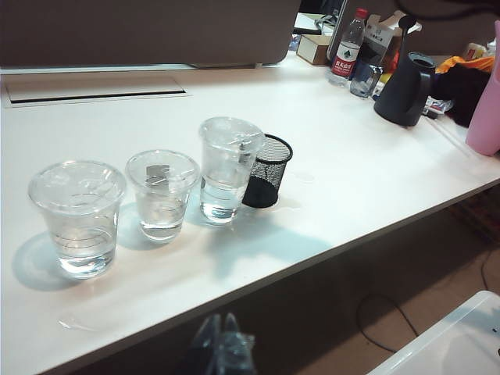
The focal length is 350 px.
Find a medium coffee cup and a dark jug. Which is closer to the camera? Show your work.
Medium coffee cup: pixel (77, 216), depth ≈ 36.7 cm
Dark jug: pixel (406, 90), depth ≈ 99.9 cm
Compare the depths: 36.7 < 99.9
Answer: medium coffee cup
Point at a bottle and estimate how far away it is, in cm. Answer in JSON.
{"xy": [345, 54], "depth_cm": 116.1}
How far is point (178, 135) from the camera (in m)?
0.76
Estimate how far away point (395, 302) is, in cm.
149.9
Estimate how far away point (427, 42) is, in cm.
144.1
